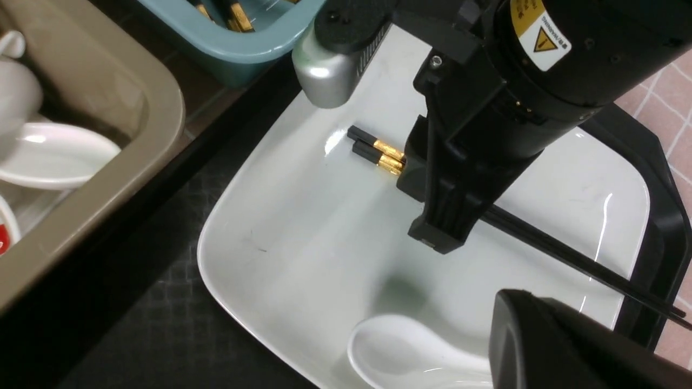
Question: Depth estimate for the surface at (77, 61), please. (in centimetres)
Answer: About 21.4 cm.

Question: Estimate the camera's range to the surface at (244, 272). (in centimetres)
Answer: About 26.6 cm.

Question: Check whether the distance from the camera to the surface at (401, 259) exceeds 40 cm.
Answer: Nope.

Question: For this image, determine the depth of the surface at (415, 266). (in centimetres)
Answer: About 29.5 cm.

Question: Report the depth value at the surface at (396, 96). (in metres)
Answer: About 0.330 m.

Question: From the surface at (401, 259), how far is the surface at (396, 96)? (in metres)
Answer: About 0.112 m.

